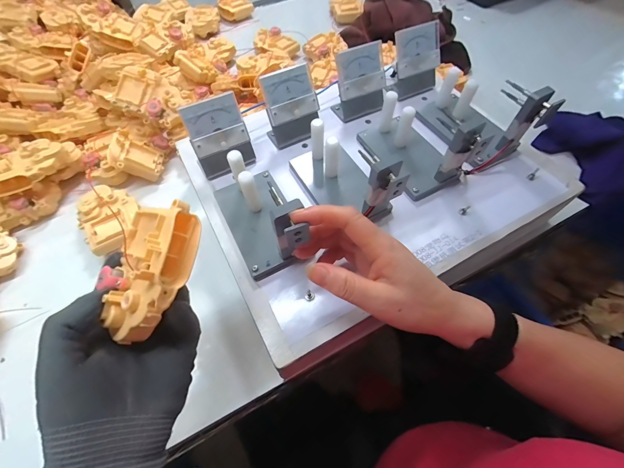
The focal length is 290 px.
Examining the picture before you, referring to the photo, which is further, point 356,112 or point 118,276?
point 356,112

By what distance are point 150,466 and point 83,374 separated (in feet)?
0.23

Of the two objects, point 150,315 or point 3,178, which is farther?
point 3,178

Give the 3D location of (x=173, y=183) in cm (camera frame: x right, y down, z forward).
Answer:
(-20.9, -7.6, 44.5)

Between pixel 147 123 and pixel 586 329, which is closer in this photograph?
pixel 147 123

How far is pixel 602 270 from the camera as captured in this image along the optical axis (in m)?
0.88

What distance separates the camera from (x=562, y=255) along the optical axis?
89.4 cm

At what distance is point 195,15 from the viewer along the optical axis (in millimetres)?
662

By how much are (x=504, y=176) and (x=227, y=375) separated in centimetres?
39.1

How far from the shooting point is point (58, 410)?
6.53 inches

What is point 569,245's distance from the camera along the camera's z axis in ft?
2.83

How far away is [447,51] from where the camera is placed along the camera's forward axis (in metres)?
0.63

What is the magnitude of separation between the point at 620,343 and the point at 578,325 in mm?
137

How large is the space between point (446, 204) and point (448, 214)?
0.01 m

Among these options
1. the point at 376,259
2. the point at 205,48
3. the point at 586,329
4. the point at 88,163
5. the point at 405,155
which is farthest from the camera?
the point at 586,329

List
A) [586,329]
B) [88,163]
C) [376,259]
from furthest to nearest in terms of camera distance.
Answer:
1. [586,329]
2. [88,163]
3. [376,259]

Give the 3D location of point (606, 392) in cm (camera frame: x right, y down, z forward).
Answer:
(23.6, 12.7, 23.6)

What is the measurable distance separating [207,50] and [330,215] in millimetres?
559

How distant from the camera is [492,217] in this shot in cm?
32.5

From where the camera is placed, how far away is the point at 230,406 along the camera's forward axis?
296 millimetres

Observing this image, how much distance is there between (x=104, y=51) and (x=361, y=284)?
0.67 meters

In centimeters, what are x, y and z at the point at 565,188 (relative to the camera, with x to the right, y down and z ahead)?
(29.6, -5.3, 34.5)

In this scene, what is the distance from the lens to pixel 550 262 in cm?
92.9
